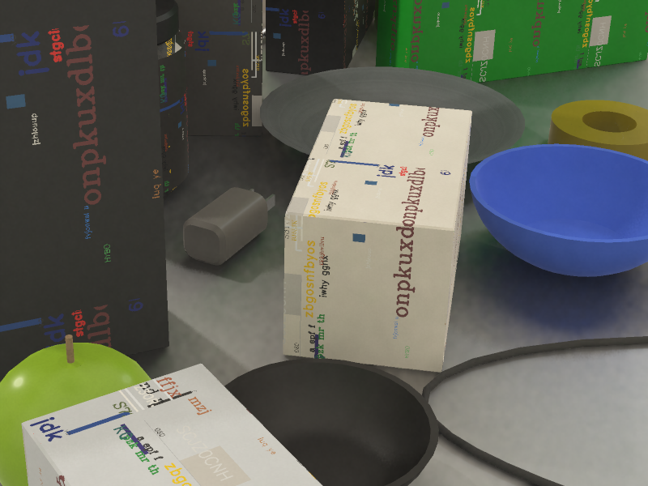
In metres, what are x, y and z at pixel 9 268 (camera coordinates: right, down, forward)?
(-0.125, 0.010, 0.491)

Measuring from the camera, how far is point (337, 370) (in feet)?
1.604

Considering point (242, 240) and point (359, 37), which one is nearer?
point (242, 240)

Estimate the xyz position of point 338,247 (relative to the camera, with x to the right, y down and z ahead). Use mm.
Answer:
(6, 2, 507)

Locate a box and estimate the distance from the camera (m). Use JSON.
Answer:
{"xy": [377, 236], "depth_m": 0.502}

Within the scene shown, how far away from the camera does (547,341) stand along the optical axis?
55.3 centimetres

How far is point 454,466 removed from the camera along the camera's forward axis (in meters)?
0.473

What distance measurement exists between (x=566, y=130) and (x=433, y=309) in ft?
0.797

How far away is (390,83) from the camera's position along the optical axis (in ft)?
2.571

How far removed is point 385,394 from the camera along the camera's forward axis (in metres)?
0.481

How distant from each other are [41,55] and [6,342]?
12.3 cm

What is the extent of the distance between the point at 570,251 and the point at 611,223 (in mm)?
84

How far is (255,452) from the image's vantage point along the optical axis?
35.9cm

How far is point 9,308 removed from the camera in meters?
0.499

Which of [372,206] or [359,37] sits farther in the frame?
[359,37]

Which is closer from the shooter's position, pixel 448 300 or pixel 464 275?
pixel 448 300

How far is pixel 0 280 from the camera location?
19.34 inches

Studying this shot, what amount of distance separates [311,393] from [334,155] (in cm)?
11.9
